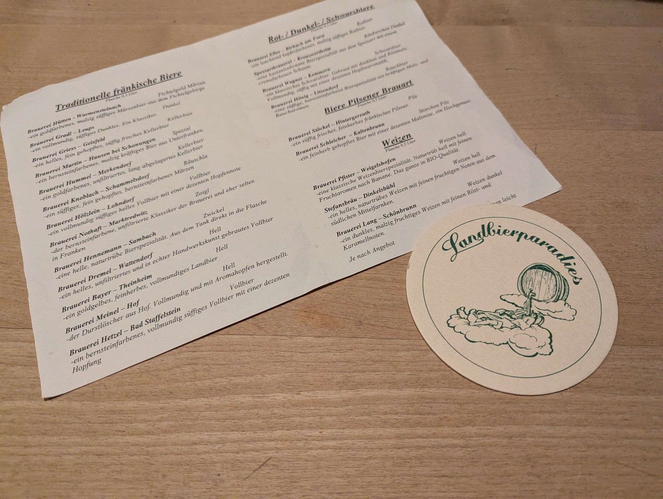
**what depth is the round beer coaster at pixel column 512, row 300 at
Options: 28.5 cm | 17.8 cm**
28.5 cm

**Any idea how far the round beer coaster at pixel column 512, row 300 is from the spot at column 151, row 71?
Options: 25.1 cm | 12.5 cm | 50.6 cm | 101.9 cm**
25.1 cm

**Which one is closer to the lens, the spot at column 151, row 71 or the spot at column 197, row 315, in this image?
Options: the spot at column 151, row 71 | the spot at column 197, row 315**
the spot at column 197, row 315

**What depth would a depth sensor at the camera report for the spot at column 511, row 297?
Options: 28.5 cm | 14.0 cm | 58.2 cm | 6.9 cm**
28.5 cm

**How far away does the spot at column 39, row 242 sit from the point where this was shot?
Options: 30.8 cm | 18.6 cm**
30.8 cm

